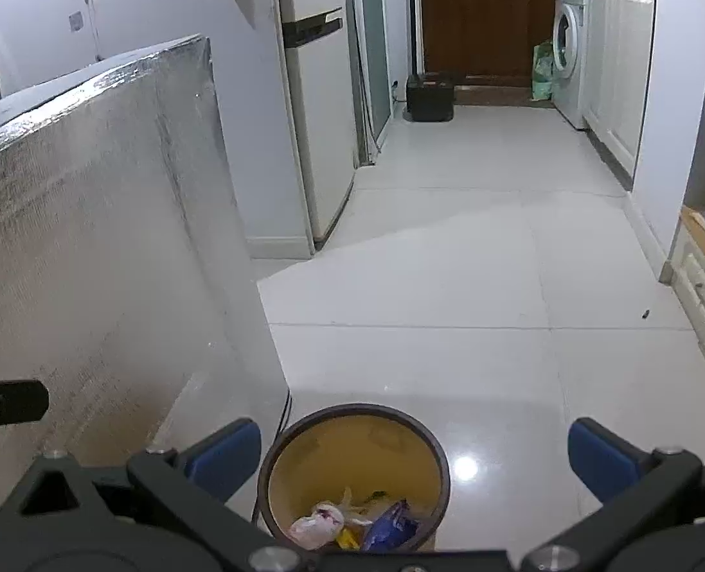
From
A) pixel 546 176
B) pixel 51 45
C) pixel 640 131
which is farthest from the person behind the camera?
pixel 546 176

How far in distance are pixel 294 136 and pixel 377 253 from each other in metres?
0.442

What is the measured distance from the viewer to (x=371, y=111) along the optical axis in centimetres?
197.3

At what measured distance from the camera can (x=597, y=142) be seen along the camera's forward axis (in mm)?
1999

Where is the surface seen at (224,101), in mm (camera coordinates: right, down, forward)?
(-365, -508, 1229)

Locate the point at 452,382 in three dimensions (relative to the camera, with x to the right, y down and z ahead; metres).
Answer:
(0.215, 0.212, 1.015)

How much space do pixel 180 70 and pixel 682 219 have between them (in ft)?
3.972

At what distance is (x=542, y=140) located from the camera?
2165mm

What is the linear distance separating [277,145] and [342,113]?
46.8cm

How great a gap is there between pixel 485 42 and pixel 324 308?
241.9cm

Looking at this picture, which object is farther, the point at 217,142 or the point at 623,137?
the point at 623,137

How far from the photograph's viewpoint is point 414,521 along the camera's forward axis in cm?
63.1

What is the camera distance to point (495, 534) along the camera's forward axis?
0.715 metres

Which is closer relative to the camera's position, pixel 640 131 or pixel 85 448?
pixel 85 448

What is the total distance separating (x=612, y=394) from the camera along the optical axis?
913 mm

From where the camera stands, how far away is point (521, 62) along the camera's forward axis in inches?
110.10

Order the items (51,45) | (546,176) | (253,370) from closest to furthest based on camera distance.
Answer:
1. (253,370)
2. (51,45)
3. (546,176)

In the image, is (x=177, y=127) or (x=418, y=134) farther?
(x=418, y=134)

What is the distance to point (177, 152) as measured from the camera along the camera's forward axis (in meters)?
0.569

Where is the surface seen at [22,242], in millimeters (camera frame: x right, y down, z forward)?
(-283, -39, 335)

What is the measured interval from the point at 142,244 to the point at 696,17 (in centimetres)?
129.4

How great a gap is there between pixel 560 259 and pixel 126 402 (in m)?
1.244

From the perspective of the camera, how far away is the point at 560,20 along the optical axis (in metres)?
2.206
